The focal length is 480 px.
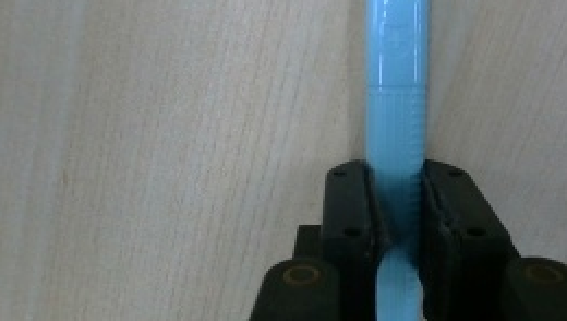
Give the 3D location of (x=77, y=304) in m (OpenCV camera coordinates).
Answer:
(-0.052, 0.037, 0.130)

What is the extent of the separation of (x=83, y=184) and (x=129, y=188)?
0.01 metres

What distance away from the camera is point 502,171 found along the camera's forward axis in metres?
0.10

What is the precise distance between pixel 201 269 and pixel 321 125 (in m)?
0.05

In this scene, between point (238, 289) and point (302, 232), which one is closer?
point (302, 232)

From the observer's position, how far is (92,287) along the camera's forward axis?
0.13 meters

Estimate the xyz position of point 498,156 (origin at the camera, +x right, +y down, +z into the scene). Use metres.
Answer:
(0.050, -0.001, 0.104)

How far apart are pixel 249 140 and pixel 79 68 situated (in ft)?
0.14

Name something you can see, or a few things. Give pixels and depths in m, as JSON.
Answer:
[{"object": "toothbrush", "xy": [397, 68], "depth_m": 0.085}]

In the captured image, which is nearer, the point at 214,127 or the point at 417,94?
the point at 417,94

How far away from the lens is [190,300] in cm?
12.4

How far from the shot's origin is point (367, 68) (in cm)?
9.3

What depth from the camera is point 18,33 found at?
0.385 ft

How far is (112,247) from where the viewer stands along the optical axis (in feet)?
0.41

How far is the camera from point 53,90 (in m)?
0.12

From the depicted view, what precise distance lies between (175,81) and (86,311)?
0.07 meters

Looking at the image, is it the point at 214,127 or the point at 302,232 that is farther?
the point at 214,127

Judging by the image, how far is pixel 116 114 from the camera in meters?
0.12
